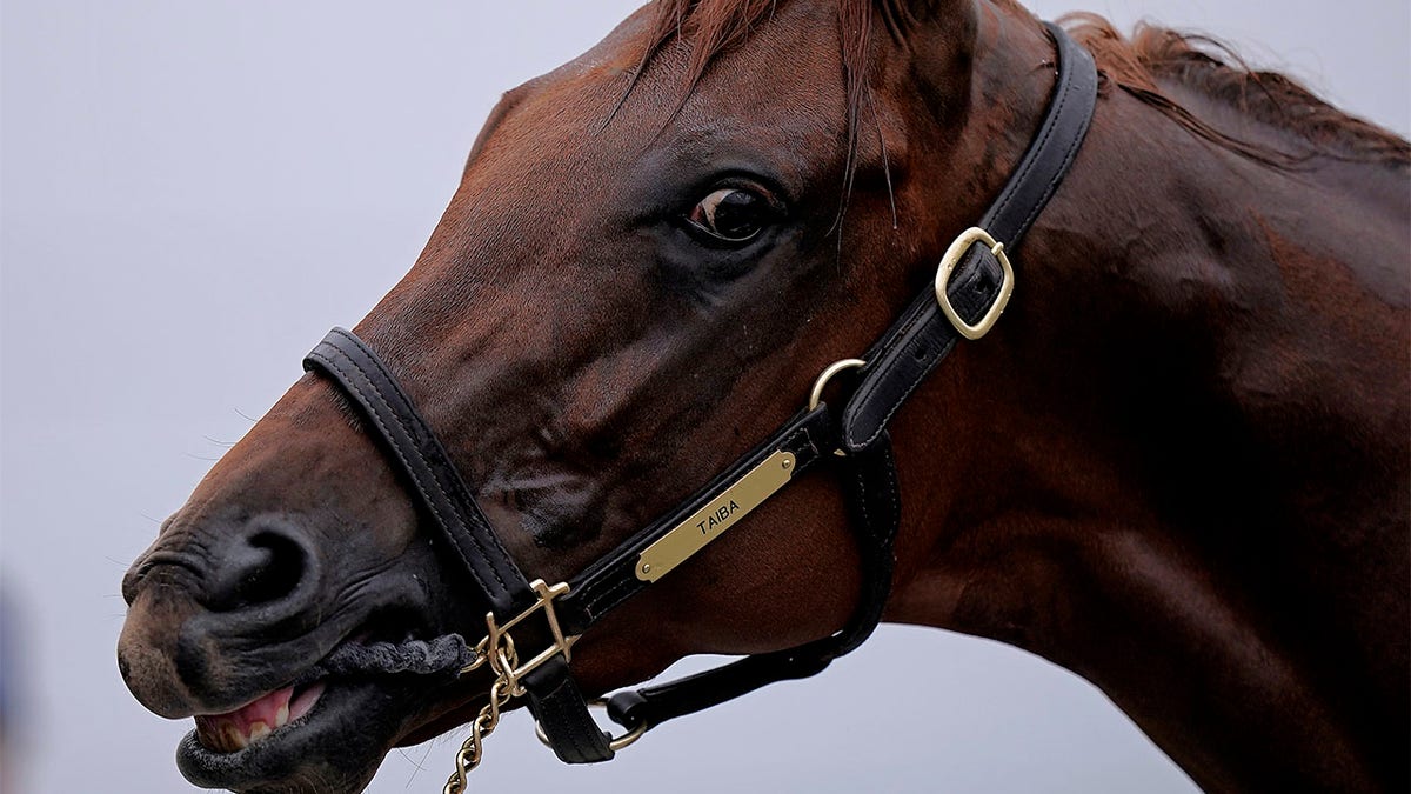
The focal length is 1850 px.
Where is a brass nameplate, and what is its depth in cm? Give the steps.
Position in the image: (715, 518)
Opposite edges: (636, 576), (793, 456)
Apparent size = √((793 − 636)² + (576 − 456)²) = 198 px
Actual size ≈ 10.7 cm
Depth = focal length × actual size / apparent size = 1850 × 10.7 / 198 = 100.0 cm
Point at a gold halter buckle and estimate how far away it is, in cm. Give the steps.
Position in the image: (950, 267)
Opposite edges: (971, 338), (975, 226)
Apparent size = √((975 − 971)² + (338 − 226)²) = 112 px
Actual size ≈ 6.2 cm
Depth = focal length × actual size / apparent size = 1850 × 6.2 / 112 = 102.4 cm
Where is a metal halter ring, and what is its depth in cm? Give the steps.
Position in the image: (612, 742)
Opposite edges: (534, 729), (644, 732)
Apparent size = √((644 − 534)² + (732 − 729)²) = 110 px
Actual size ≈ 6.4 cm
Depth = focal length × actual size / apparent size = 1850 × 6.4 / 110 = 107.6 cm
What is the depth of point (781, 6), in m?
1.041
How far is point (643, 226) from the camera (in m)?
0.985
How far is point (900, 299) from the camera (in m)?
1.034
